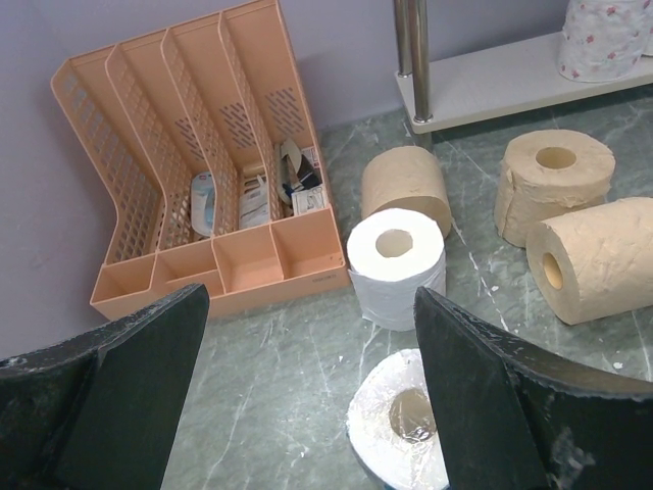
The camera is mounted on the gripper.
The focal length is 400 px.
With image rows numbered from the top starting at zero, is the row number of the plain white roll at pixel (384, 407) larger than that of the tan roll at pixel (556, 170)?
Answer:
yes
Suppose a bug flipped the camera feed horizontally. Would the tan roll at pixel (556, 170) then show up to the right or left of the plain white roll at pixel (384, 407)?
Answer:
left
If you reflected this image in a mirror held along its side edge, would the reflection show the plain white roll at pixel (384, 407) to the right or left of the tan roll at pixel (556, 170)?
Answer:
right
